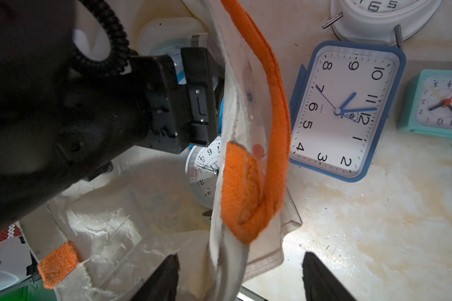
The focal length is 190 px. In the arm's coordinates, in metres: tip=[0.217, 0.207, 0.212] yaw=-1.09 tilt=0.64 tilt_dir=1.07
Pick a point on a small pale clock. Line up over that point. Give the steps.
Small pale clock: at (448, 96)
Going straight down, the gripper lands at: (237, 268)
Gap right in the image ≈ 0.168 m
Gap up in the image ≈ 0.122 m
Image right, in the arm's axes = (cos(yaw), sin(yaw)) = (cos(-1.09), sin(-1.09)) = (0.462, -0.887)
Image up, in the arm's axes = (-sin(yaw), cos(yaw)) = (0.887, 0.462)
Move = gap right × image right + gap up × image up = 0.168 × (0.462, -0.887) + 0.122 × (0.887, 0.462) = (0.186, -0.093) m
Goal = tip + move = (0.217, 0.207) + (0.186, -0.093) = (0.403, 0.114) m
Length of the move = √(0.186² + (-0.093)²) = 0.208 m
Lined up already (within 0.02 m)? 0.208 ≥ 0.02, so no
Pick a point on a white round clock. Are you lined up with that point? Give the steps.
White round clock: at (374, 11)
Going straight down, the gripper lands at: (237, 268)
Gap right in the image ≈ 0.099 m
Gap up in the image ≈ 0.213 m
Image right, in the arm's axes = (cos(yaw), sin(yaw)) = (cos(-1.09), sin(-1.09)) = (0.462, -0.887)
Image up, in the arm's axes = (-sin(yaw), cos(yaw)) = (0.887, 0.462)
Move = gap right × image right + gap up × image up = 0.099 × (0.462, -0.887) + 0.213 × (0.887, 0.462) = (0.235, 0.011) m
Goal = tip + move = (0.217, 0.207) + (0.235, 0.011) = (0.452, 0.218) m
Length of the move = √(0.235² + 0.011²) = 0.235 m
Lined up (within 0.02 m)? 0.235 ≥ 0.02, so no
